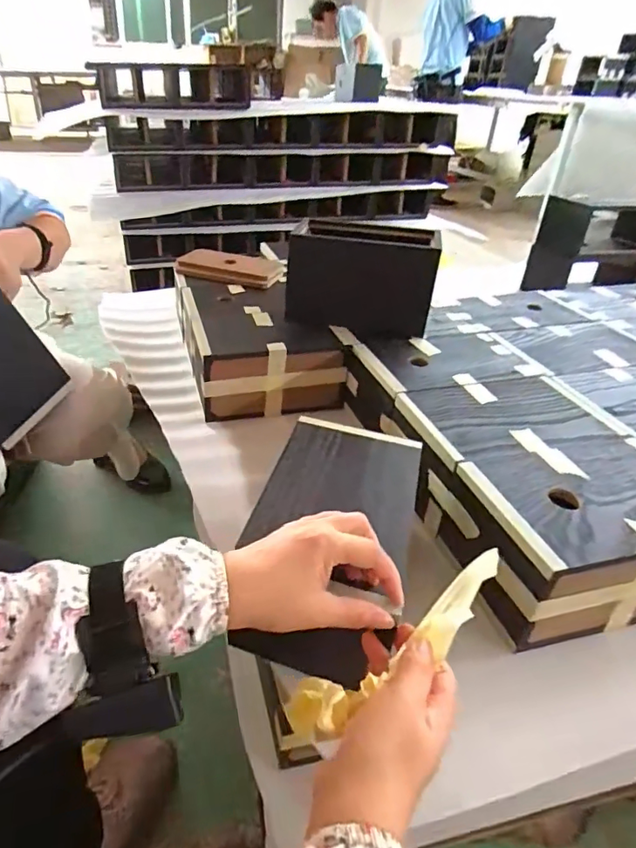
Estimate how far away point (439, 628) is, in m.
0.342
